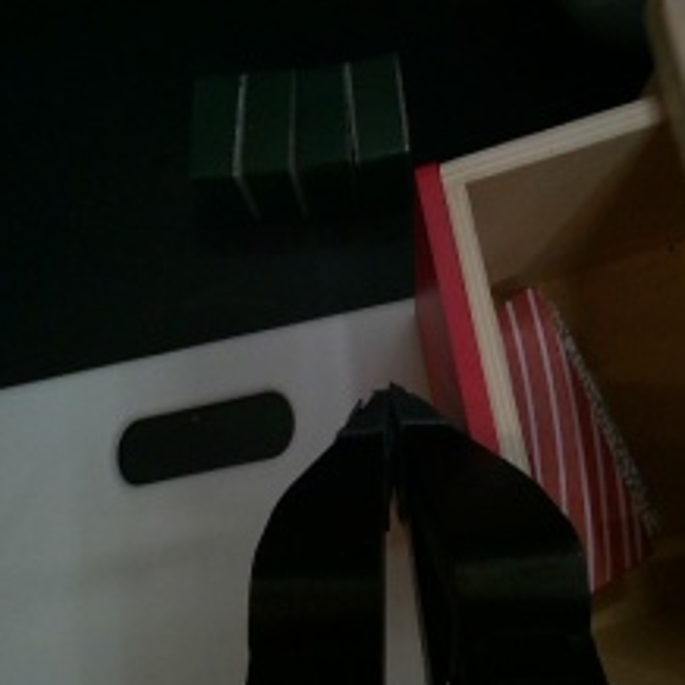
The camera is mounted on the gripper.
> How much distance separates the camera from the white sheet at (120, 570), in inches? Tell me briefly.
From the viewpoint of this photo, the white sheet at (120, 570) is 7.8 in away.
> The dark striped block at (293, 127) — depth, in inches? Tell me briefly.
The distance from the camera to the dark striped block at (293, 127) is 7.5 in.
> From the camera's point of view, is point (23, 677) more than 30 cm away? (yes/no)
No
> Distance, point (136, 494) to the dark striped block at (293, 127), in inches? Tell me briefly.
The distance separating point (136, 494) and the dark striped block at (293, 127) is roughly 5.0 in.
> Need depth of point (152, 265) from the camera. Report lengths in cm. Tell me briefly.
Measured from the camera, point (152, 265) is 22.4 cm away.
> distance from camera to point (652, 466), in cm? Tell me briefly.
In camera coordinates, point (652, 466) has a depth of 16.6 cm.
